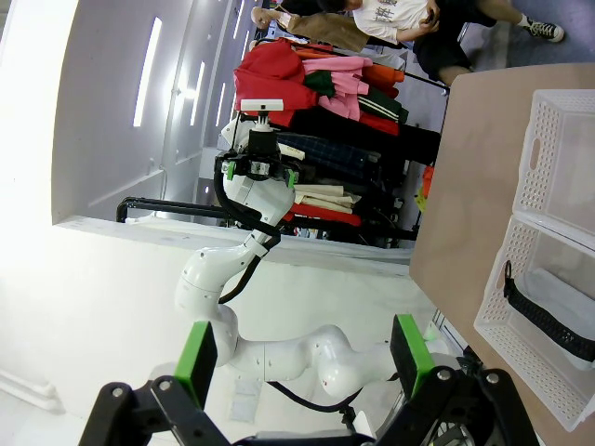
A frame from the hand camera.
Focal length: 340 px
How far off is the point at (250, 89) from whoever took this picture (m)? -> I'd say 1.662 m.
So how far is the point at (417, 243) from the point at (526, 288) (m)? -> ~0.469 m
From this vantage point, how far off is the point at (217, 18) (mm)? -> I'd say 4364 mm.
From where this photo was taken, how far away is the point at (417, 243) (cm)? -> About 92.9 cm.
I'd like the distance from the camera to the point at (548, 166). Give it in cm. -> The depth is 45.0 cm.
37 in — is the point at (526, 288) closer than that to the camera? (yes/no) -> Yes.
